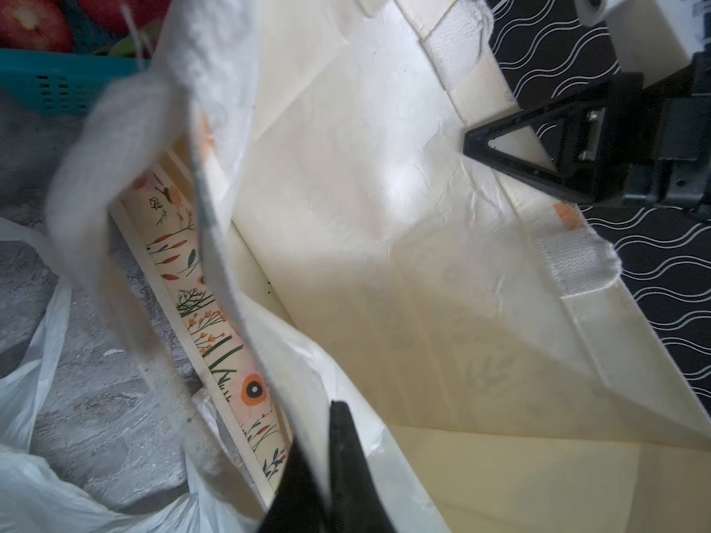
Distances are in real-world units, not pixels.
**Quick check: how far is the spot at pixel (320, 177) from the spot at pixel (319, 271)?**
9.6 centimetres

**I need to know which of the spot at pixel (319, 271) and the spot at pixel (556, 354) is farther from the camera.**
the spot at pixel (319, 271)

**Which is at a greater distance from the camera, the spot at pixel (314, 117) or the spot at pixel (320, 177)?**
the spot at pixel (320, 177)

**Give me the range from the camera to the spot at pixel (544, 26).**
46.2 centimetres

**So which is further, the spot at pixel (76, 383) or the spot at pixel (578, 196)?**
the spot at pixel (76, 383)

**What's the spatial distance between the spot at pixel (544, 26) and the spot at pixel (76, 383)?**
70.5 centimetres

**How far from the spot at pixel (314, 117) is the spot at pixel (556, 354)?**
22.4 centimetres

